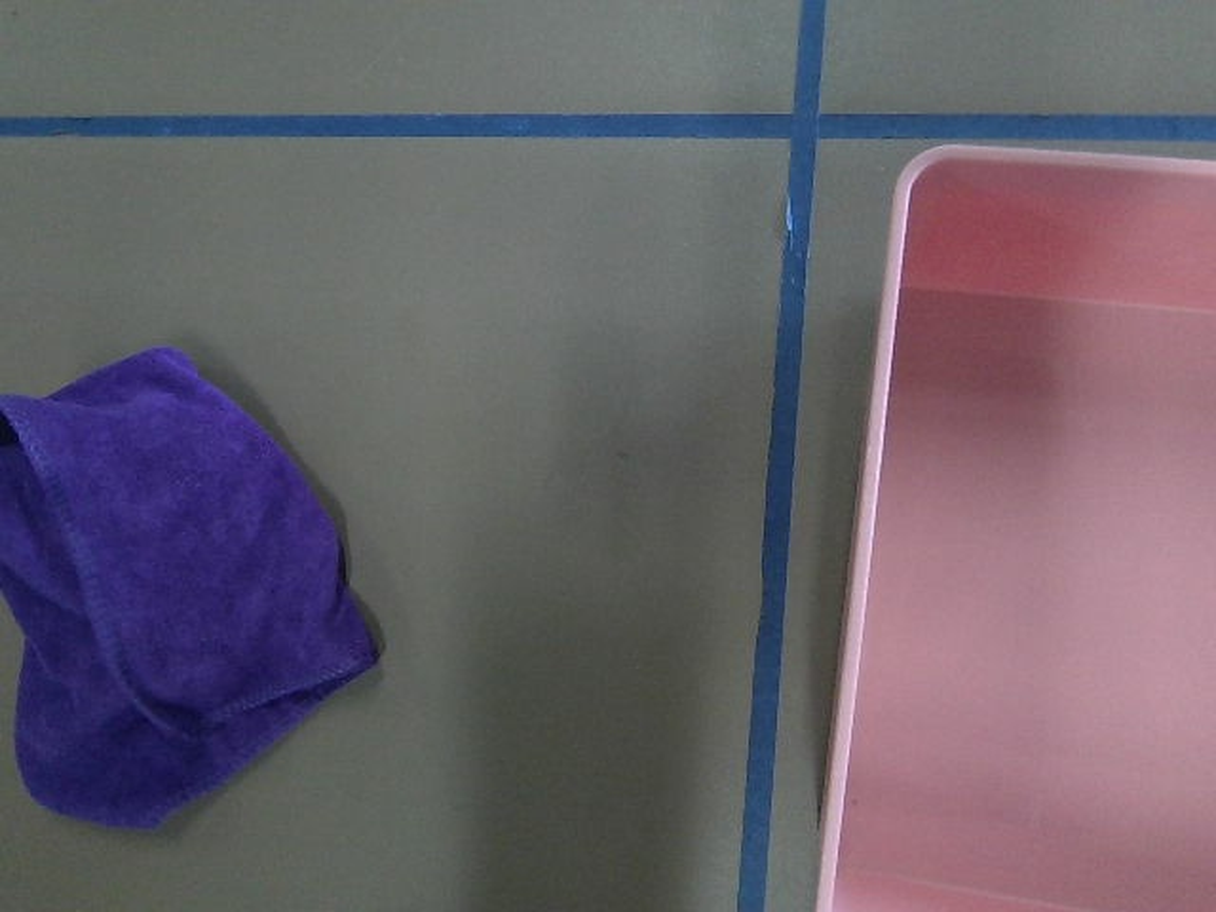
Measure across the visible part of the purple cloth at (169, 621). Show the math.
Real span: about 18.0 cm
Edge pixels: (93, 373), (220, 783)
Span in pixels = sqrt((220 - 93)^2 + (783 - 373)^2) = 429 px
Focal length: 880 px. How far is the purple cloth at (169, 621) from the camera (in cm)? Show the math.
Depth = focal length * real span / span in pixels = 880 * 18.0 / 429 = 36.9 cm
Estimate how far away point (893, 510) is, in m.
0.334
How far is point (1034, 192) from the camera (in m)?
0.256
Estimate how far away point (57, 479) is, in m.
0.330
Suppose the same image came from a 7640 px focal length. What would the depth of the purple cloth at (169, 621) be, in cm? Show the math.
Depth = focal length * real span / span in pixels = 7640 * 18.0 / 429 = 320.6 cm
